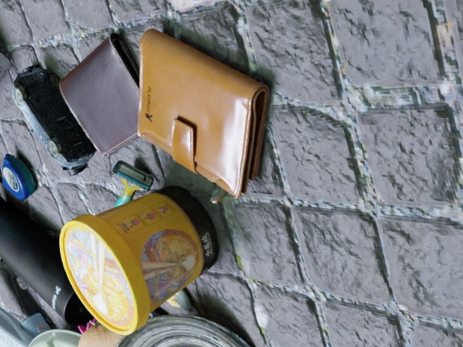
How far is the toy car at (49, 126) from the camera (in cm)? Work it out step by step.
Edge pixels: (26, 68), (80, 171)
Real size parallel to the image plane ≈ 12.6 cm
Apparent size = √((80 − 26)² + (171 − 68)²) = 116 px
Focal length ≈ 800 px
Distance from the camera = focal length × real size ÷ apparent size = 800 × 12.6 ÷ 116 = 86.9 cm
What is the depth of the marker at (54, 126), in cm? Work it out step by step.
Edge pixels: (26, 68), (79, 172)
Real size parallel to the image plane ≈ 13.2 cm
Apparent size = √((79 − 26)² + (172 − 68)²) = 117 px
Distance from the camera = focal length × real size ÷ apparent size = 800 × 13.2 ÷ 117 = 90.3 cm
